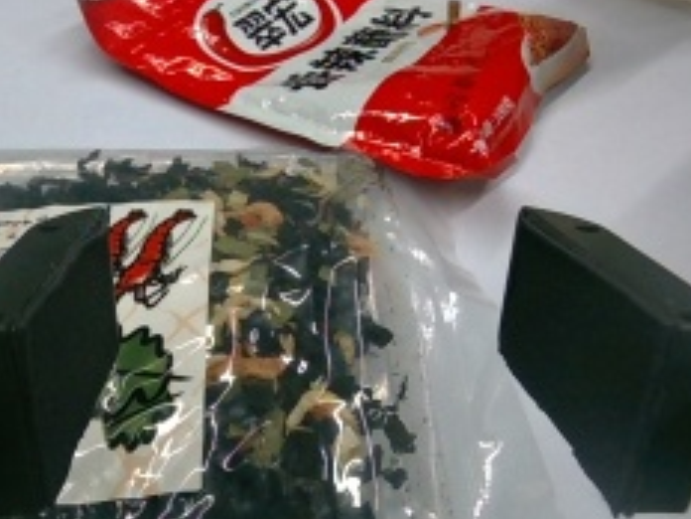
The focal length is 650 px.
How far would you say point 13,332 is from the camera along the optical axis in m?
0.069

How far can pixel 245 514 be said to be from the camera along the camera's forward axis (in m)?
0.139

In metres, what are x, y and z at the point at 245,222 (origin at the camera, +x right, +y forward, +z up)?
(-0.032, 0.202, 0.012)

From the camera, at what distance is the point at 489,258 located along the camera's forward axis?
9.19 inches

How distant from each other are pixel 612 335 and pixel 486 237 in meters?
0.155

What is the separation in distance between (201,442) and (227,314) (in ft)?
0.124

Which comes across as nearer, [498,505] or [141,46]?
[498,505]

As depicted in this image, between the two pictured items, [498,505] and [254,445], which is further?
[498,505]

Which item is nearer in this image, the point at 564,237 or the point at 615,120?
the point at 564,237

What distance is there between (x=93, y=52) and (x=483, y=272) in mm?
212

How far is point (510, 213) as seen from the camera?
0.822 ft

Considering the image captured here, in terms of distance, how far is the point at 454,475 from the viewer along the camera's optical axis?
16.2 centimetres

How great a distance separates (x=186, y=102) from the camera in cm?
28.0

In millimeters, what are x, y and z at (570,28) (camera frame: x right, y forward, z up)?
(100, 308, 104)

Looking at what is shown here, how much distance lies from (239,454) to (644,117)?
0.798 ft

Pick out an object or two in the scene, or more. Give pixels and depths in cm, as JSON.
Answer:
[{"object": "dried-vegetable packet", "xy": [281, 350], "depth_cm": 16.8}, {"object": "red sachet", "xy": [341, 52], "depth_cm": 31.0}]

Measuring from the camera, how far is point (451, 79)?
265 millimetres

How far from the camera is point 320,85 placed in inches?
10.89
